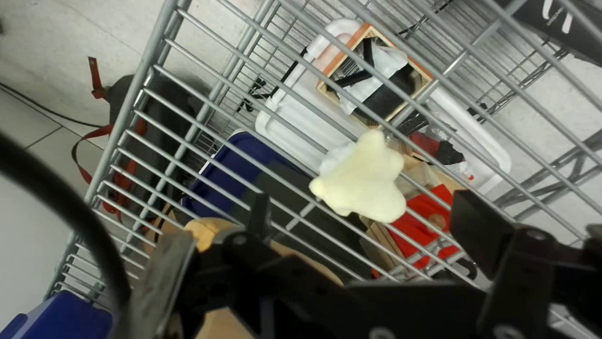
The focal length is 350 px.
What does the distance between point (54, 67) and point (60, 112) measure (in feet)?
0.54

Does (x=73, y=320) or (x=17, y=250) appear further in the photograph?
(x=17, y=250)

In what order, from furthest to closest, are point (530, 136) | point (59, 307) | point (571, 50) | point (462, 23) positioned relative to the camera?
point (530, 136), point (462, 23), point (571, 50), point (59, 307)

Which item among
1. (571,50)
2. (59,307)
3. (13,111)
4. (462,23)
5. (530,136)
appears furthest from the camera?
(13,111)

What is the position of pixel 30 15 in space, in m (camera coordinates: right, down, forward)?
(-0.795, -0.452, 1.025)

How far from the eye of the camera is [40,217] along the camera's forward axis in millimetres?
976

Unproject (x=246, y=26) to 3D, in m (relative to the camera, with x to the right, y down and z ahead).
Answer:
(-0.146, -0.383, 0.931)

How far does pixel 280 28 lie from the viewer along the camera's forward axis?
895mm

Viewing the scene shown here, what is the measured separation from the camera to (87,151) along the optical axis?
1.21m

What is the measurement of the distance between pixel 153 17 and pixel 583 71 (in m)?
1.12

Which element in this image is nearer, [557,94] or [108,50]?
[557,94]

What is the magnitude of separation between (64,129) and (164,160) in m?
0.56

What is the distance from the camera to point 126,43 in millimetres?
1025

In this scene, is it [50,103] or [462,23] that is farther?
[50,103]

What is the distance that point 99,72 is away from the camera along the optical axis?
1.09m

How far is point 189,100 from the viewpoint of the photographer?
40.07 inches

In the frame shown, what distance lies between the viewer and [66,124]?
122.2 centimetres

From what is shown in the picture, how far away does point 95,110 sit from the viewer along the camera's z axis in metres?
1.17

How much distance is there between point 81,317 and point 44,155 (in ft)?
3.20

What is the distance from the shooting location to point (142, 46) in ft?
3.34

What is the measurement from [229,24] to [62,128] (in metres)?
0.74

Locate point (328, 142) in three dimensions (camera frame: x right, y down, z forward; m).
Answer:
(0.054, -0.054, 0.690)

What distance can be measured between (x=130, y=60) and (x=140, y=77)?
95.3 centimetres
